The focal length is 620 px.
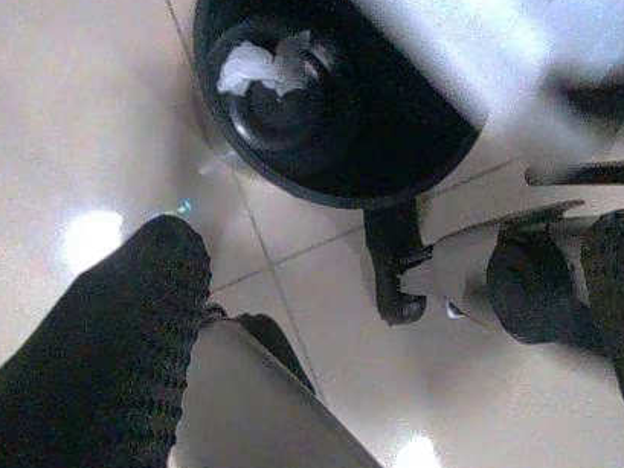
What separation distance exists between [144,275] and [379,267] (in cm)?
63.1

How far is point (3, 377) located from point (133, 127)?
1.931 ft

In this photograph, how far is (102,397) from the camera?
67 millimetres

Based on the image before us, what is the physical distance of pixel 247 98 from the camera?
2.181 ft

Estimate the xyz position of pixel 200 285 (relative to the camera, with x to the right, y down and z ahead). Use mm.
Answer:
(-18, 8, 102)

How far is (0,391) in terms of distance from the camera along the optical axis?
0.066m

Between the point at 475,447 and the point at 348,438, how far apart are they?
0.607m

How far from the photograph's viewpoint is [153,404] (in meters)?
0.076

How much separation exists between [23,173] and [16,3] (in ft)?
0.530

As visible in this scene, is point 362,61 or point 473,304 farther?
point 362,61

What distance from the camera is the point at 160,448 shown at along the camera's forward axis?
0.082 metres

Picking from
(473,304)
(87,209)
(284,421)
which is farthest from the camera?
(87,209)

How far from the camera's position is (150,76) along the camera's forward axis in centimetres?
62.3

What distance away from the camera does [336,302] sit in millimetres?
697

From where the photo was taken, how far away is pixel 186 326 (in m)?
0.092

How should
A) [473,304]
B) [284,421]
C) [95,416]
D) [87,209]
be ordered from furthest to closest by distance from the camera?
[87,209] → [473,304] → [284,421] → [95,416]

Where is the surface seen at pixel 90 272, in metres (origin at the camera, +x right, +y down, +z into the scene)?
(-0.029, 0.005, 0.083)

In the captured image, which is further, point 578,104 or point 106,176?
point 106,176

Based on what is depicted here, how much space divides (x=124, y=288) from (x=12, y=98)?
0.594 m

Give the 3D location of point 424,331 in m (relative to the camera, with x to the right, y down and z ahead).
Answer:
(0.133, 0.114, 0.728)

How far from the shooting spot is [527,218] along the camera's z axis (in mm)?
457

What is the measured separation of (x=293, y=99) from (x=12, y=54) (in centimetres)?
27.8
